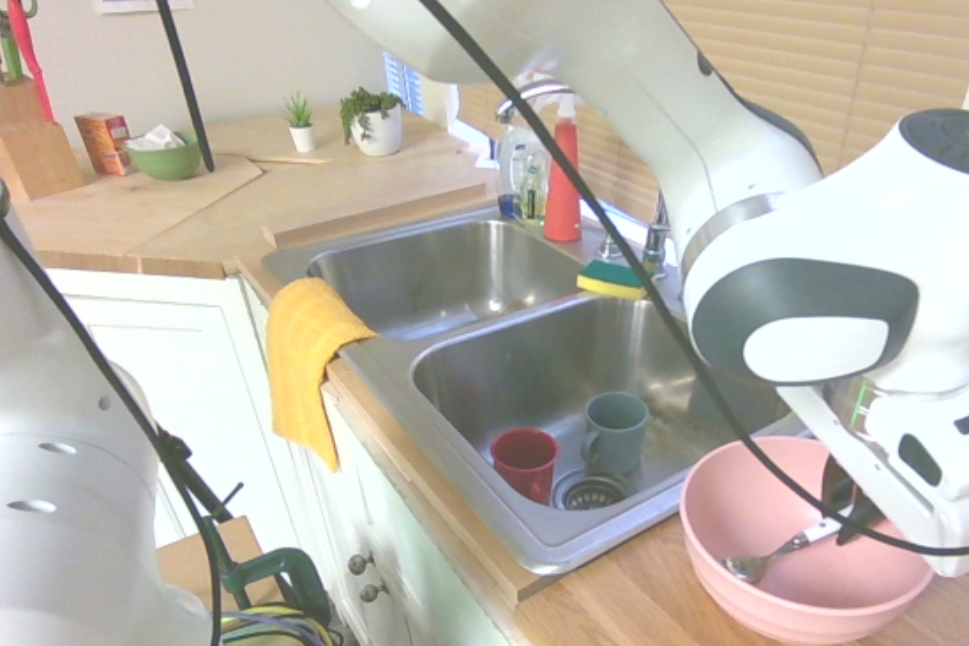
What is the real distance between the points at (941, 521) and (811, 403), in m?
0.131
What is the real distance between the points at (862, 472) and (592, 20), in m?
0.342
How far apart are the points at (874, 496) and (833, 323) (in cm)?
19.3
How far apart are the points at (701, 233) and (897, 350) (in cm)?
11.7
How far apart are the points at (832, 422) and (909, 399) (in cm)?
10.4
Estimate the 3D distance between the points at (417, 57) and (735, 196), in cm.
18.5
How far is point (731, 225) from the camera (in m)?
0.357
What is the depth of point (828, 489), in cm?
55.0
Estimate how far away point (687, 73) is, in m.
0.371
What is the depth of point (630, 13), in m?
0.333
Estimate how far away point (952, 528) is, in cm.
40.2
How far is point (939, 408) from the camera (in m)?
0.396
